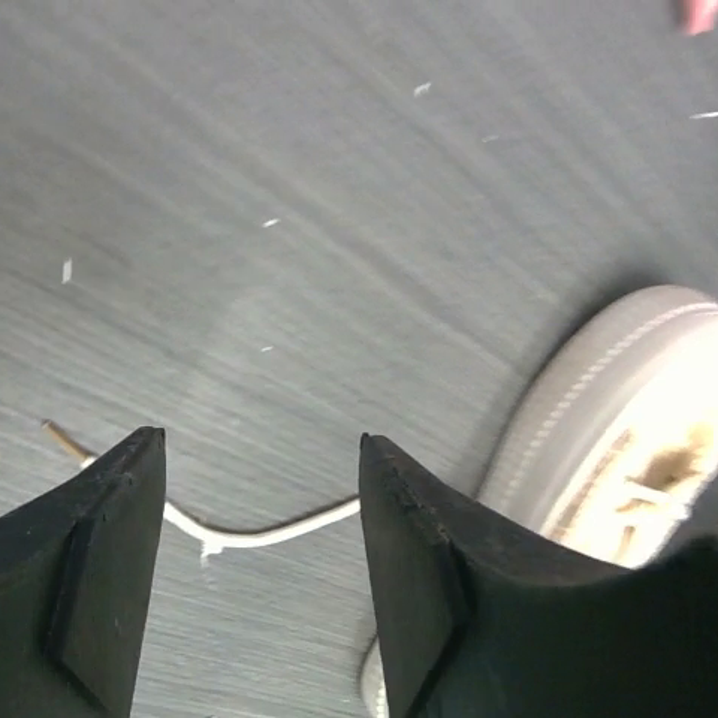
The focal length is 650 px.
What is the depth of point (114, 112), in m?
0.192
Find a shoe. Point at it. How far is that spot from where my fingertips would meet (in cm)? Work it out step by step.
Where the fingertips would meet: at (259, 440), depth: about 14.9 cm
Shoe: at (633, 412), depth: about 26.1 cm
Forward = object depth - fingertip depth = 26.1 - 14.9 = 11.2 cm
Right of the fingertips: about 15.0 cm
Down from the fingertips: about 0.2 cm
Distance = sqrt(forward^2 + right^2 + down^2) = sqrt(11.2^2 + 15.0^2 + 0.2^2) = 18.7 cm
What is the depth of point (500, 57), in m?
0.236
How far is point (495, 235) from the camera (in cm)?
26.2
